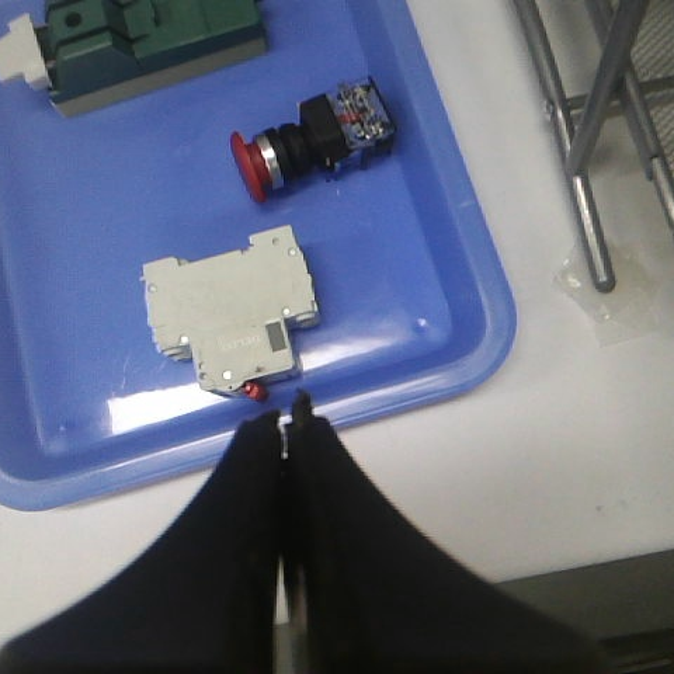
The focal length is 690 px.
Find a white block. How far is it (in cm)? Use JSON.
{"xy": [232, 313], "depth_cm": 31.6}
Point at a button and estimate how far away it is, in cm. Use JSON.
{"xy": [308, 138], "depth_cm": 33.5}
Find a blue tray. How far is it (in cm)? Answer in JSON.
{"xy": [448, 226], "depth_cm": 33.0}
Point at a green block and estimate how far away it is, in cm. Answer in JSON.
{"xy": [148, 42], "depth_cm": 35.1}
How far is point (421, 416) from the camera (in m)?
0.332
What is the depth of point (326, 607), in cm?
7.0
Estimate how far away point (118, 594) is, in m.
0.068
